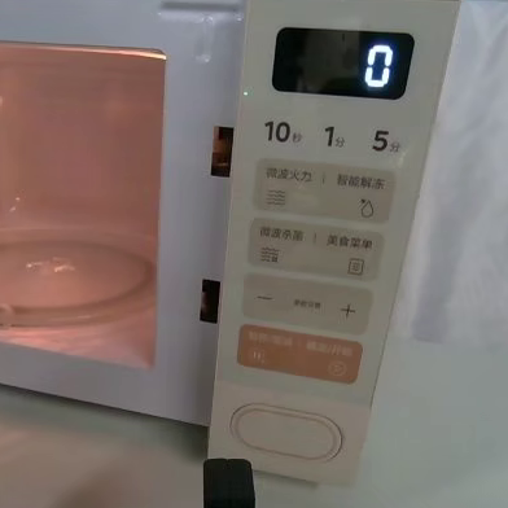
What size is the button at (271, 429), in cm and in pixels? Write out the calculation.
Actual size ~ 5.7 cm
Edges: (231, 421), (341, 443)
Apparent size = sqrt((341 - 231)**2 + (443 - 421)**2) = 112 px
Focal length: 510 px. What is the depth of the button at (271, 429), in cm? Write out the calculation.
Distance = focal length * actual size / apparent size = 510 * 5.7 / 112 = 26.0 cm
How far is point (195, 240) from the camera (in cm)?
23.9
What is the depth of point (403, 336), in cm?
55.1
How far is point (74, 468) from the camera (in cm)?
28.6
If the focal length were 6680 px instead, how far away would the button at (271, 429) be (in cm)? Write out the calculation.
Distance = focal length * actual size / apparent size = 6680 * 5.7 / 112 = 340.0 cm
